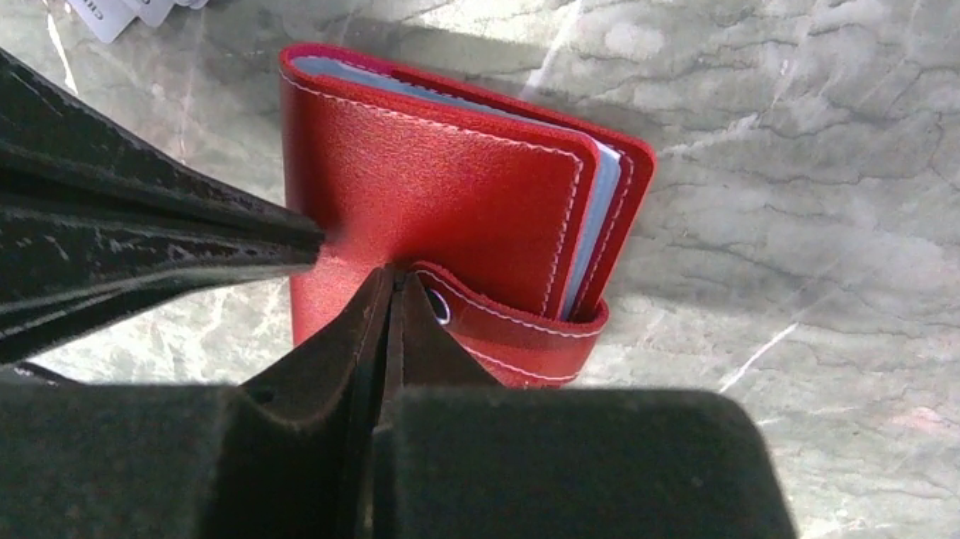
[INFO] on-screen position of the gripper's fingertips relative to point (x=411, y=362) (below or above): above
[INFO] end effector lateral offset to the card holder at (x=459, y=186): right by 14 mm
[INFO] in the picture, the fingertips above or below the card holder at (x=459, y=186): below
